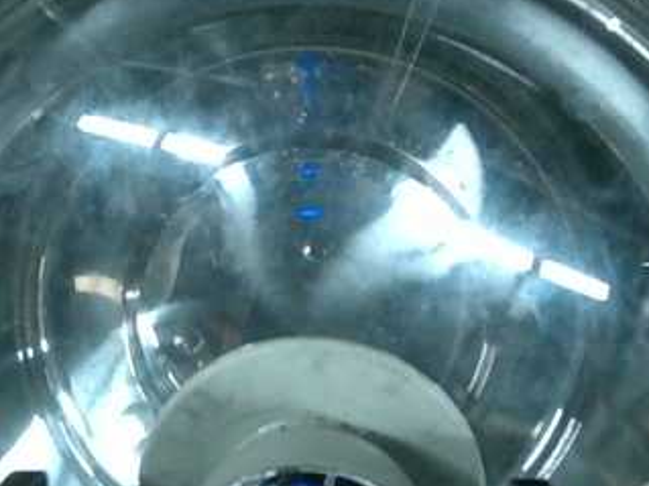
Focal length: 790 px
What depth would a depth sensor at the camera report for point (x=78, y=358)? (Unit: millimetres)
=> Approximately 198 mm.
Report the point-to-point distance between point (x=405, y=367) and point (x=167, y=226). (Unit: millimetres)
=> Approximately 73 mm.
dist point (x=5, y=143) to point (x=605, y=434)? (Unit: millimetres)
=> Approximately 157 mm.
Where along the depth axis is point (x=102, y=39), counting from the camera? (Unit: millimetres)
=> Approximately 172 mm.
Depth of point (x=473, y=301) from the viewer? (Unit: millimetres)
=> Approximately 186 mm.
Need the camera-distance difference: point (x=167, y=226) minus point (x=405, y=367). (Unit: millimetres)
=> Approximately 43 mm.
